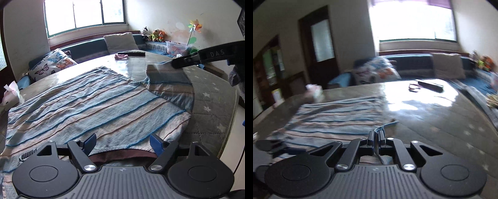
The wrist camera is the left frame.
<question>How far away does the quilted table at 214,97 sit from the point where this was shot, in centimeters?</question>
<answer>About 25.0 centimeters.</answer>
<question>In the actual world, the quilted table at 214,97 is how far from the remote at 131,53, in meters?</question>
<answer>About 0.500 meters.</answer>
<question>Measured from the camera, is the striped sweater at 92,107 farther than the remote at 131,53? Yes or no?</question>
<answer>No.</answer>
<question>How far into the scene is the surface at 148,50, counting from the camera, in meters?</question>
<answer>About 2.040 meters.</answer>
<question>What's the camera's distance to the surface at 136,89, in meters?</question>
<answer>About 0.288 meters.</answer>
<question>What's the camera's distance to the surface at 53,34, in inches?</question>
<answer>About 68.7 inches.</answer>
